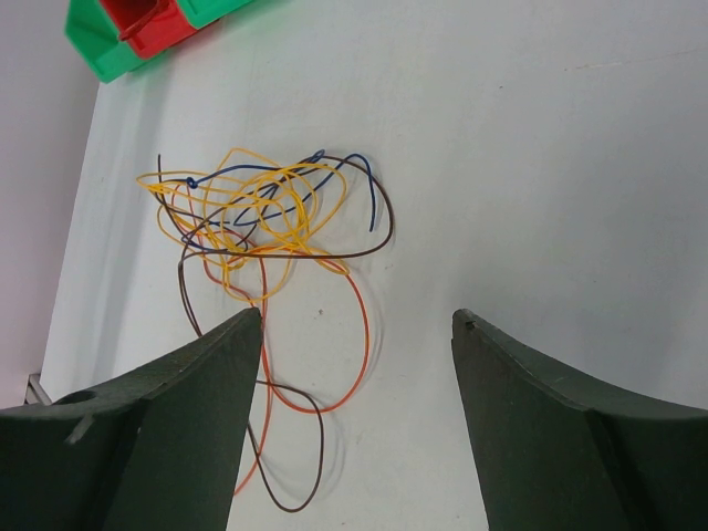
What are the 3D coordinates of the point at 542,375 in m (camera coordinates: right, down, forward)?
(0.037, 0.022, 0.087)

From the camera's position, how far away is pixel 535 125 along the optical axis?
206 millimetres

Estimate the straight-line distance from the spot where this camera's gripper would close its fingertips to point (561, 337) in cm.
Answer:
9.6

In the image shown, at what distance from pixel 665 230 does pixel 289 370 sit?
227mm

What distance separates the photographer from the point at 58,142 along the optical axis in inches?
26.07

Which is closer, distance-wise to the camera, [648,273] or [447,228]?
[648,273]

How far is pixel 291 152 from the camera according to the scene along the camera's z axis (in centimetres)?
32.5

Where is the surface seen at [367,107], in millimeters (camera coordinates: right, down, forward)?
(6, -104, 280)

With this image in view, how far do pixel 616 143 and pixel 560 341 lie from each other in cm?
8.7

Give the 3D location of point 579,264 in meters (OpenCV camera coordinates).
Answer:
(0.094, -0.002, 0.185)

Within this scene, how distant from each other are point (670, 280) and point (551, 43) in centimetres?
12.4

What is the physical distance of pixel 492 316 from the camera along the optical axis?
0.207m

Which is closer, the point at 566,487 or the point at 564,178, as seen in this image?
the point at 566,487

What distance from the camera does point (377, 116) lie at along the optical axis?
0.273 m

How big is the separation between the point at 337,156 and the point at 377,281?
9.4 centimetres

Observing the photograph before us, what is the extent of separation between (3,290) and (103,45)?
1.283ft

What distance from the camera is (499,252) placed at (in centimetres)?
20.9

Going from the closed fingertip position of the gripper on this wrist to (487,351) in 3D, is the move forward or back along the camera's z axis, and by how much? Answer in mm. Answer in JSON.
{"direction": "back", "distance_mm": 42}

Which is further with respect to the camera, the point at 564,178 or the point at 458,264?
the point at 458,264

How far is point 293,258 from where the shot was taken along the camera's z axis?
307 mm

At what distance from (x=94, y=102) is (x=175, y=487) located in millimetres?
788

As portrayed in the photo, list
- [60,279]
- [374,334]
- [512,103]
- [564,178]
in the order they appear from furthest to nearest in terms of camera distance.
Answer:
1. [60,279]
2. [374,334]
3. [512,103]
4. [564,178]

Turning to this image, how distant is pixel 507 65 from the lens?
220 mm

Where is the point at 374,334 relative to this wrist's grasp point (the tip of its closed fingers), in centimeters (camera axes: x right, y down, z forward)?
(1.0, 2.2, 10.3)

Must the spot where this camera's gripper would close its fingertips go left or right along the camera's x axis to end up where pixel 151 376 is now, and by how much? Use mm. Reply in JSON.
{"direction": "left", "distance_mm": 41}

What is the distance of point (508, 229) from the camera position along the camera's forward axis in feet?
0.681

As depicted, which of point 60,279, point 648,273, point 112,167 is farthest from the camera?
point 60,279
